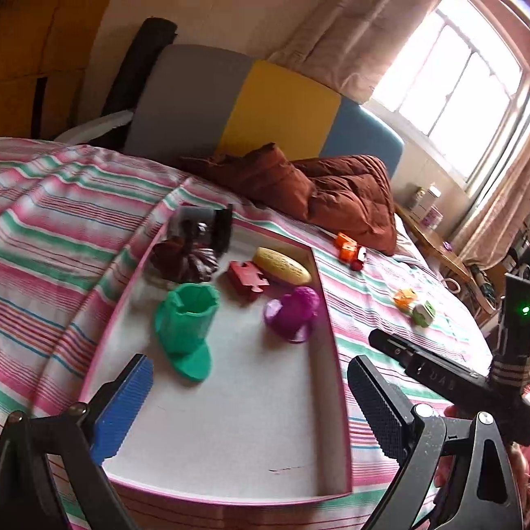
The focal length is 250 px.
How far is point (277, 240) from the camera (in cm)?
32.7
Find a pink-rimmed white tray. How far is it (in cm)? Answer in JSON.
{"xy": [259, 433], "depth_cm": 16.8}
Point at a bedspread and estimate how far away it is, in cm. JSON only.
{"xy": [38, 232], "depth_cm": 21.4}
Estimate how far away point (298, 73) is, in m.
0.708
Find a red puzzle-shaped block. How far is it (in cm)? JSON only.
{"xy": [248, 280], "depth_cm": 26.1}
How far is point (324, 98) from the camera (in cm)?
75.1
